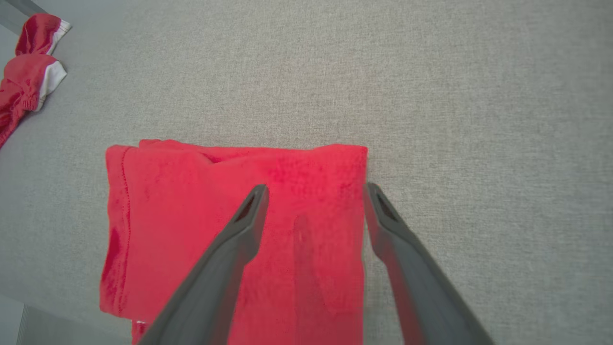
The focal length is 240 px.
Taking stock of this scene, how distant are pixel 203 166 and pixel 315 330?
0.464 ft

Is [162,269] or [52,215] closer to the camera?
[162,269]

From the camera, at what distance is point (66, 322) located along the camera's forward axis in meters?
0.263

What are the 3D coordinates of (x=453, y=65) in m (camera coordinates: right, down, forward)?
(0.120, -0.088, 0.190)

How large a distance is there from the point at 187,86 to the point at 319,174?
0.191m

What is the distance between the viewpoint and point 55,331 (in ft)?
0.906

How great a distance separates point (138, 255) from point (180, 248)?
4.1 cm

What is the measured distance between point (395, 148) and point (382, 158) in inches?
0.50

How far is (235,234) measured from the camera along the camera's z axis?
8.0 centimetres

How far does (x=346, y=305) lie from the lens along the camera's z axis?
15.6 cm

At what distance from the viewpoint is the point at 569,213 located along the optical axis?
0.487 ft

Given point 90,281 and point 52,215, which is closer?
point 90,281

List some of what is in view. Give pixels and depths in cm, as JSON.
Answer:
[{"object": "red garment", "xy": [191, 225], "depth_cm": 17.9}]

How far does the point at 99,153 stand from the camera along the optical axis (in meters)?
0.267

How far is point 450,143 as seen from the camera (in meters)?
0.175

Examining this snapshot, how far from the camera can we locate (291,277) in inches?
6.29

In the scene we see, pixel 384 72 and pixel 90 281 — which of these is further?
pixel 90 281

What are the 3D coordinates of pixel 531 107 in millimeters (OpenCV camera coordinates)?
(166, -49, 168)
